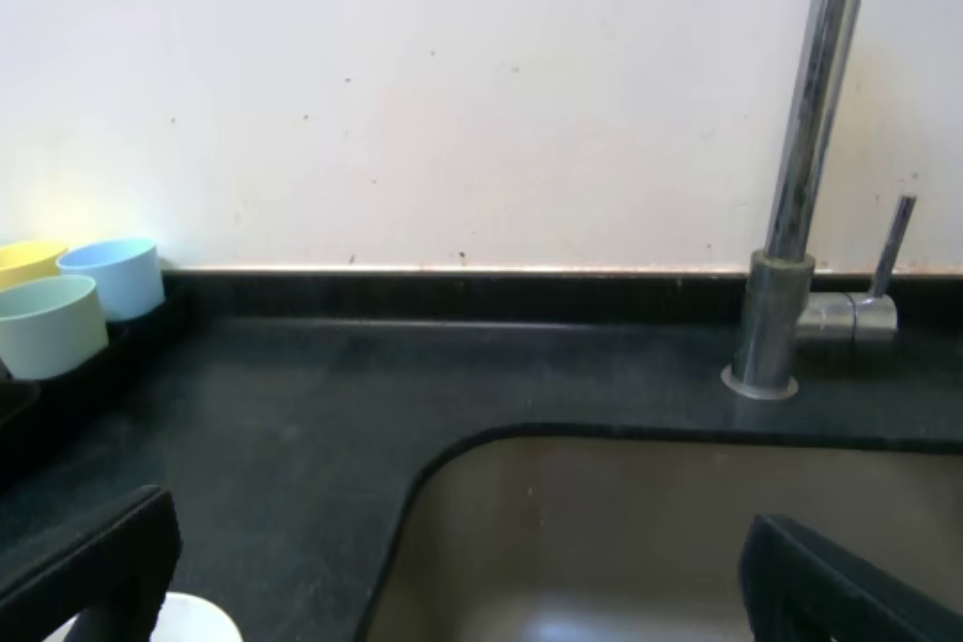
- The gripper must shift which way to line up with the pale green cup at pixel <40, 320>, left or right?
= left
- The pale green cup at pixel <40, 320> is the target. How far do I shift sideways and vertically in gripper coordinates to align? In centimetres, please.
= 28.2 to the left; 10.1 down
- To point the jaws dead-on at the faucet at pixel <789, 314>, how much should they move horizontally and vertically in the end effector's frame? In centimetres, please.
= 20.2 to the right; 9.0 down
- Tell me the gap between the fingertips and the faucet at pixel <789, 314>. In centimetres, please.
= 34.2
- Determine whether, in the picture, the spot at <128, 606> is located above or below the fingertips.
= below
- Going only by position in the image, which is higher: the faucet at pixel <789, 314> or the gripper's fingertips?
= the faucet at pixel <789, 314>
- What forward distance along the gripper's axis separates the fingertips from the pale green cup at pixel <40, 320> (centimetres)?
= 26.4
